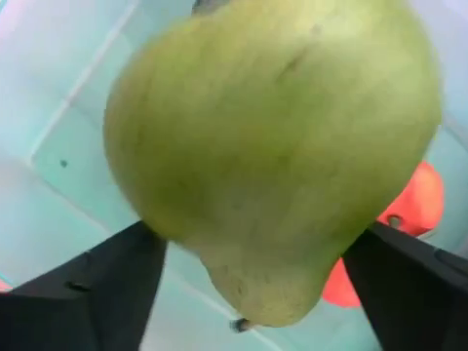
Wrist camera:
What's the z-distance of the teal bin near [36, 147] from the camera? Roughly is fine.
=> about 7 inches
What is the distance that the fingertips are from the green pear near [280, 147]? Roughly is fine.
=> about 2 inches
